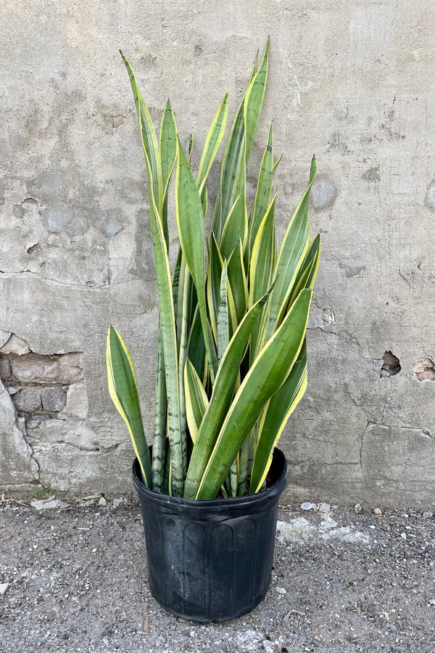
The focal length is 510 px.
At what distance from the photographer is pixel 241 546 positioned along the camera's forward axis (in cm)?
128

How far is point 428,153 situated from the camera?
1.61 meters

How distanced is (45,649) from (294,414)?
99 centimetres

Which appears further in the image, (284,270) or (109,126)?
(109,126)

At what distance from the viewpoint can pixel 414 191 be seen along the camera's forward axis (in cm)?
163

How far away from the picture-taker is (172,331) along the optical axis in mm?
1261

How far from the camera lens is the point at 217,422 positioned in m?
1.22

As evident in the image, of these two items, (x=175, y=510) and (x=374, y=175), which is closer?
(x=175, y=510)

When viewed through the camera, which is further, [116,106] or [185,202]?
[116,106]

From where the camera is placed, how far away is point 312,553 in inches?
63.2

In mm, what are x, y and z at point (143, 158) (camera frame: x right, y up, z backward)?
(-236, 539, -1645)

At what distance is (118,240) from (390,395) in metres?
1.06

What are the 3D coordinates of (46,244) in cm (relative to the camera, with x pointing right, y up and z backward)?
(-57, 28, -172)

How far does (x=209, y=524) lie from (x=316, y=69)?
136cm

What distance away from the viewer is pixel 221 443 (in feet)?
3.92

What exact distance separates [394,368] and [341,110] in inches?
33.8

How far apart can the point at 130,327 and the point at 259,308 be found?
765 mm

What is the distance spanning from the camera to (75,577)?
4.94 feet

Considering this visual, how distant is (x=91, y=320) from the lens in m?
1.76

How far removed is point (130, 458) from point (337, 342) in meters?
0.84

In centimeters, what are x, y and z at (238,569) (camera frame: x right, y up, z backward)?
(5, -62, -129)
